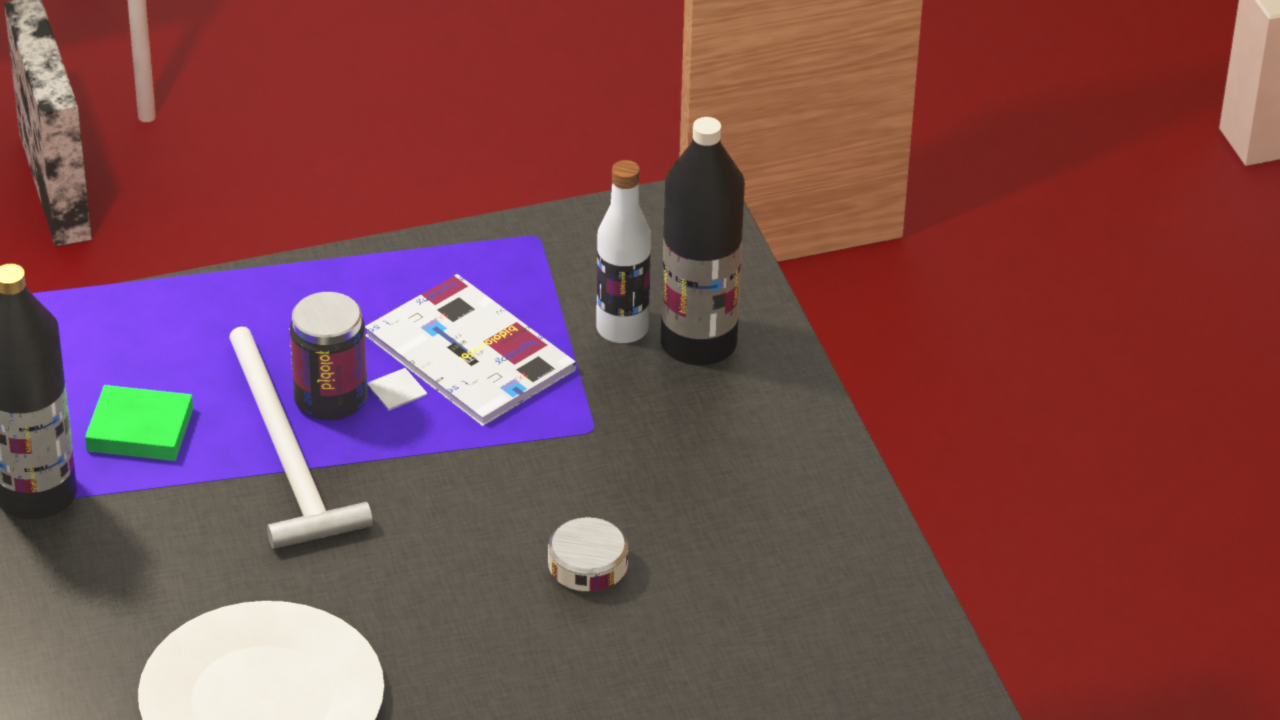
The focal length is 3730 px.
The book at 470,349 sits 13.9ft from the camera.
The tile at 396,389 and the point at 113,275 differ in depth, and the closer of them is the tile at 396,389.
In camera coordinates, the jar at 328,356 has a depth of 13.4ft.
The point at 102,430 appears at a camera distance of 13.5ft.
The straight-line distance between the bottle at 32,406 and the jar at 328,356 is 1.1ft.
